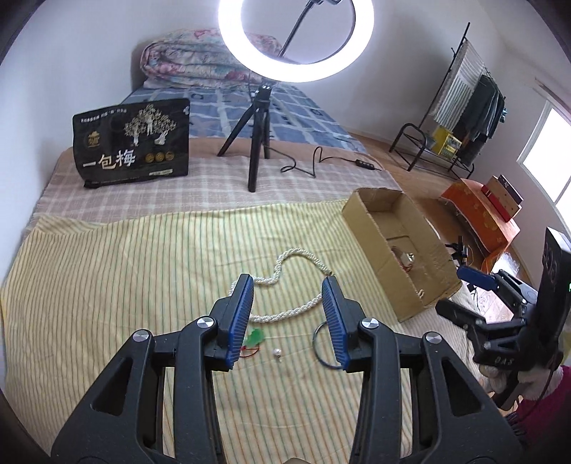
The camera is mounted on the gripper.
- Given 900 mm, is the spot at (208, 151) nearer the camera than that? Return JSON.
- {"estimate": true}
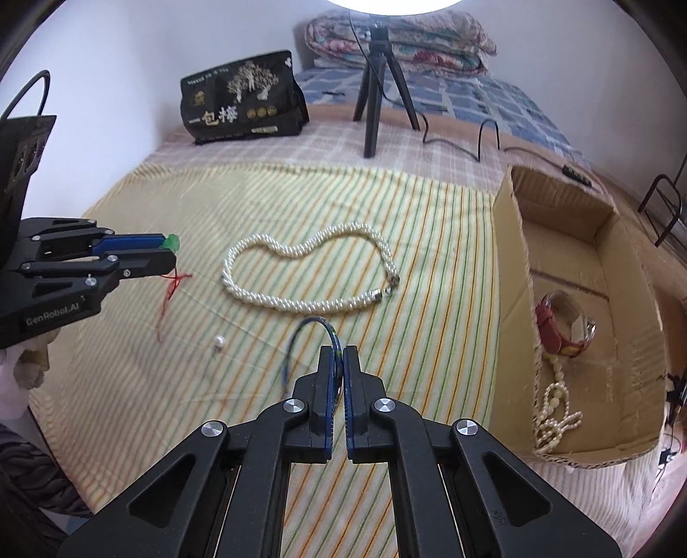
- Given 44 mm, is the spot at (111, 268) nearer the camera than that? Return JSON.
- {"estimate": false}
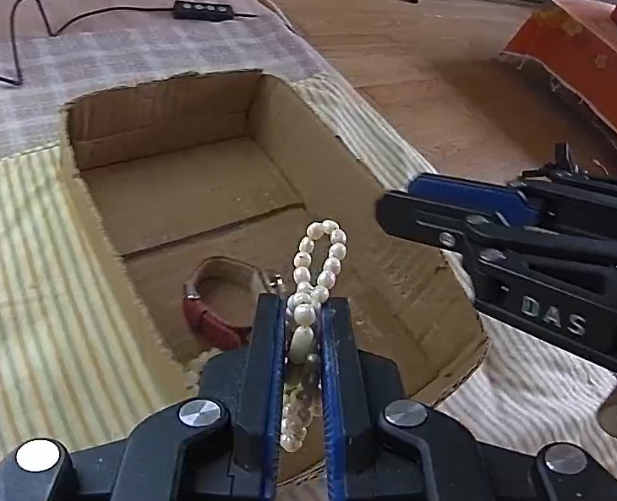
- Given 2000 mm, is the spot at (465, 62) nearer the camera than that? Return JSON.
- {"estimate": true}
